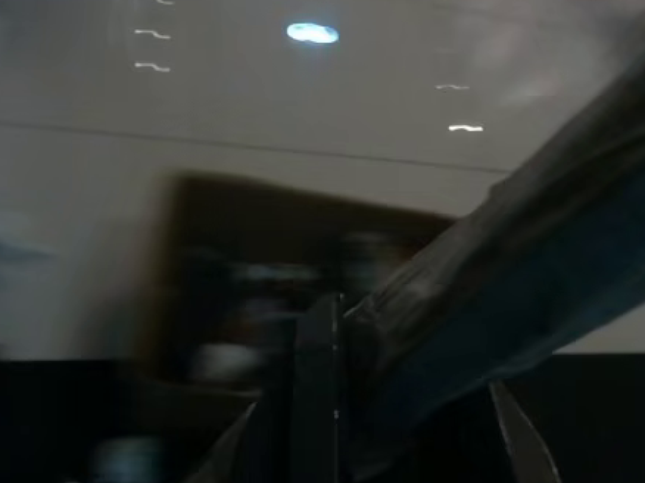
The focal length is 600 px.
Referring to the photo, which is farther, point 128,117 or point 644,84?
point 128,117

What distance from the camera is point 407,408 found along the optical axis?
0.242 feet

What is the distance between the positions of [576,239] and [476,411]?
2.5 centimetres

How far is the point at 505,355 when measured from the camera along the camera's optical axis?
0.227 ft

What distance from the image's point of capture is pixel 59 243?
0.818 metres

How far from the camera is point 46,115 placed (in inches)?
34.92

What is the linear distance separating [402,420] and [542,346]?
20mm

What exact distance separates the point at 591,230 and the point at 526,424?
2.5cm

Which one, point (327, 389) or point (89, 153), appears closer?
point (327, 389)

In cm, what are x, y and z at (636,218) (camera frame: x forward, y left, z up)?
(6.2, -3.4, 0.2)

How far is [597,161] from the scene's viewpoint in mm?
65

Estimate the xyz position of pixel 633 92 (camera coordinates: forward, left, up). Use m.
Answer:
(0.063, -0.034, 0.016)

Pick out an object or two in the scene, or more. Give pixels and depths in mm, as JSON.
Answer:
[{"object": "long dark handle-like bar", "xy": [577, 246], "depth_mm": 67}]

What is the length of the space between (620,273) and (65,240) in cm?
84.7

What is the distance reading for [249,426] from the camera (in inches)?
2.92

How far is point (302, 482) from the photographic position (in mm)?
65

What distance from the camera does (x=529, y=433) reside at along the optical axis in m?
0.071
